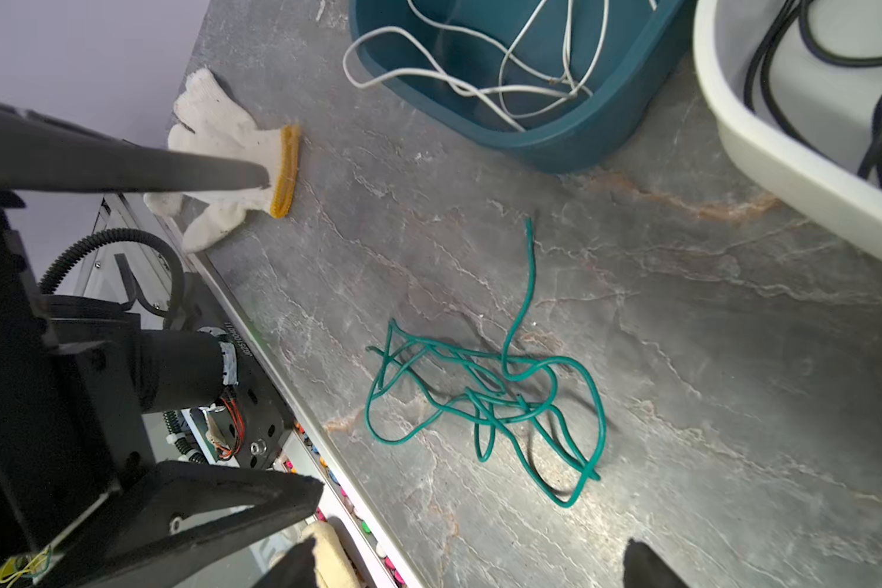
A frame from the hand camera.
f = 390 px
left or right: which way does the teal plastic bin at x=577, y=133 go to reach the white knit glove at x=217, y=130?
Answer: left
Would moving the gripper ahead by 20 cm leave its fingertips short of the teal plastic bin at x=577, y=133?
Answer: nope
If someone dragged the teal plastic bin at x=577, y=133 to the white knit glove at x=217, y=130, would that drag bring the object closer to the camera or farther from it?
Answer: farther
